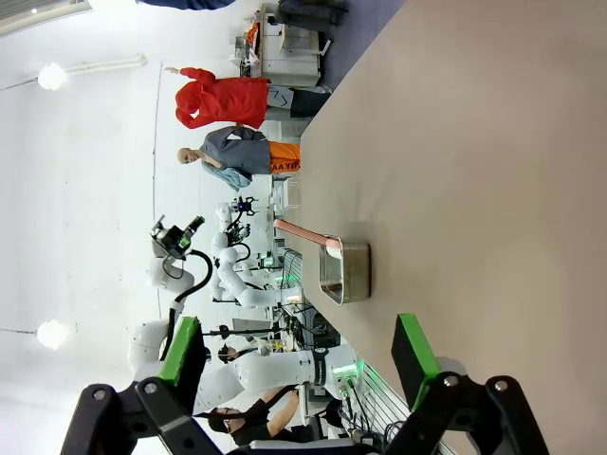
1. What's the range from the camera to pixel (379, 386)? (in feet)
3 ft.
2. What's the range from the camera to pixel (88, 178)? (in feet)
13 ft.
3. What's the range from the camera to pixel (120, 281)? (in feet)
13 ft.
4. What's the range from the camera to pixel (218, 115)? (in feet)
10 ft.
